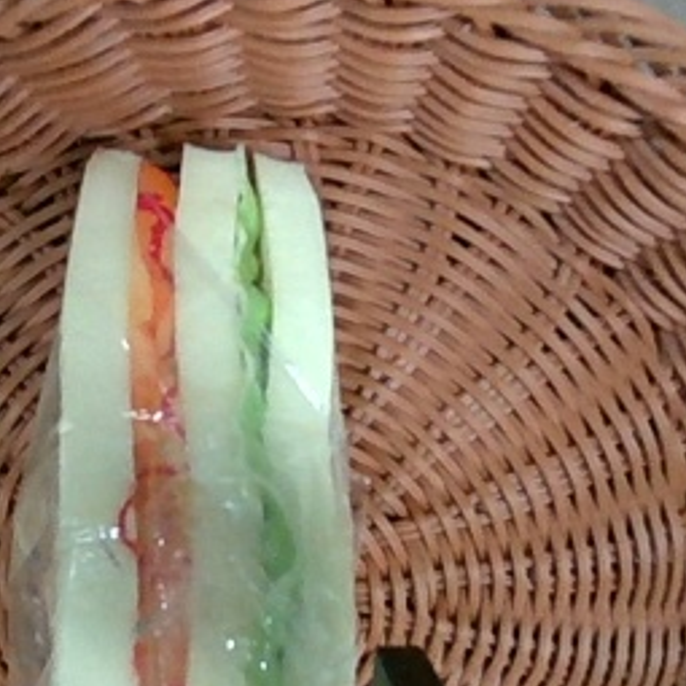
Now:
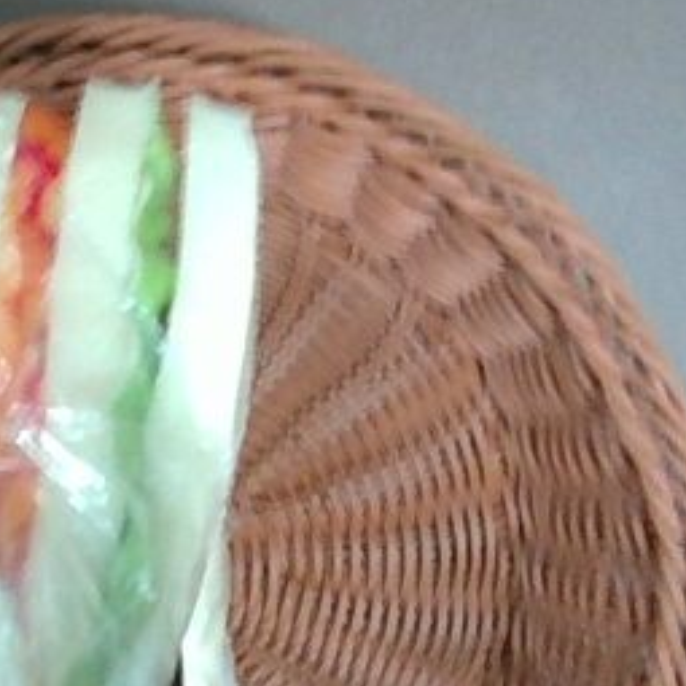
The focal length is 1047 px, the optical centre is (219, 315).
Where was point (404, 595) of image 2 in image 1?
[577, 619]
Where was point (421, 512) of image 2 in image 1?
[593, 519]
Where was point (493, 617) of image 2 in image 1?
[682, 634]
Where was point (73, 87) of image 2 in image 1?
out of view
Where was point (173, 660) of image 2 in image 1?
moved
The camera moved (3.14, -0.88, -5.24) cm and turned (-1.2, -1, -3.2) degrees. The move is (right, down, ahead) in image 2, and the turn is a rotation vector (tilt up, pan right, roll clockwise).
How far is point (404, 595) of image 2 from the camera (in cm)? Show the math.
Same point in image 1: (577, 619)
Lens distortion: small
Corrected for the turn = (577, 619) rotated by (1.2, 1, 3.2) degrees = (578, 617)
Disparity in x = 578 - 404 = 174 px
Pixels from centre = 578 - 219 = 359 px
Depth = (focal length × move right - pixels from centre × move ahead) / disparity = (1047 × 3.14 - 359 × (-5.24)) / 174 = (3287.58 - (-1881.16)) / 174 = 5168.74 / 174 = 29.7 cm
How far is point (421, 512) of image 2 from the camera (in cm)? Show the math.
Same point in image 1: (593, 519)
Lens distortion: small
Corrected for the turn = (593, 519) rotated by (1.2, 1, 3.2) degrees = (601, 519)
Disparity in x = 601 - 421 = 180 px
Pixels from centre = 601 - 219 = 382 px
Depth = (focal length × move right - pixels from centre × move ahead) / disparity = (1047 × 3.14 - 382 × (-5.24)) / 180 = (3287.58 - (-2001.68)) / 180 = 5289.26 / 180 = 29.4 cm
